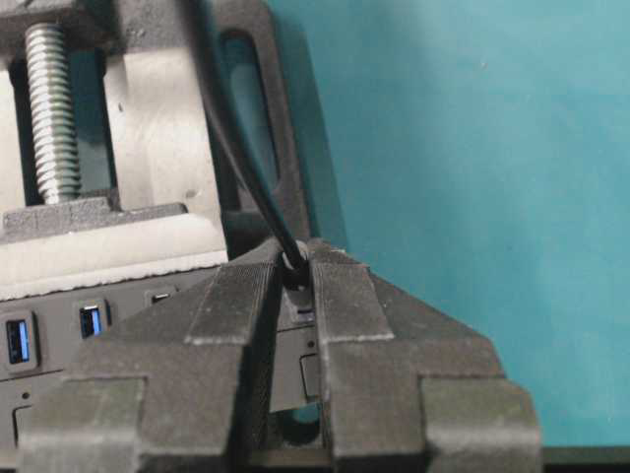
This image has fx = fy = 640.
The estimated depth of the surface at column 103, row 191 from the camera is 24 centimetres.
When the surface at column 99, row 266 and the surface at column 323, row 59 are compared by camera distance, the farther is the surface at column 323, row 59.
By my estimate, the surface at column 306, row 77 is 26 centimetres from the camera.
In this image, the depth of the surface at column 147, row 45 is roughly 24 centimetres.
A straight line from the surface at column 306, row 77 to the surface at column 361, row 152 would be 4 centimetres long.
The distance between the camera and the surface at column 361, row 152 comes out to 26 centimetres.
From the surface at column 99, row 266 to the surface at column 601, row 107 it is 21 centimetres.
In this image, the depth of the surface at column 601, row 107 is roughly 27 centimetres.
